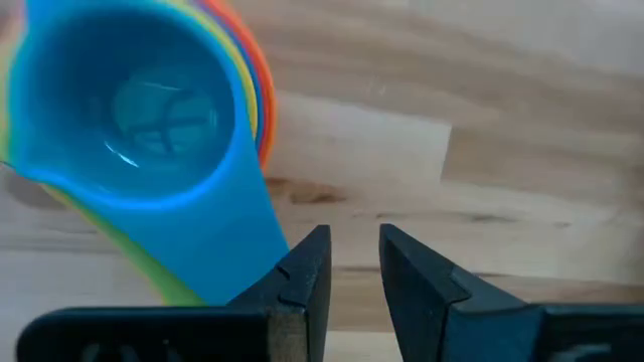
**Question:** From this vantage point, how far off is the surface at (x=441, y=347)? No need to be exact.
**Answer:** Close to 6 centimeters.

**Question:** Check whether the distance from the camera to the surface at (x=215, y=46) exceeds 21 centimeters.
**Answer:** no

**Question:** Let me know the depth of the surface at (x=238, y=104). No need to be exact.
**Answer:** It's about 10 centimeters away.

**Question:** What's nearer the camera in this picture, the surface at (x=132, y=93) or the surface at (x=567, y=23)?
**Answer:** Going with the surface at (x=132, y=93).

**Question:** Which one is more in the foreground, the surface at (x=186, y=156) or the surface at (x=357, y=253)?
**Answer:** Going with the surface at (x=186, y=156).

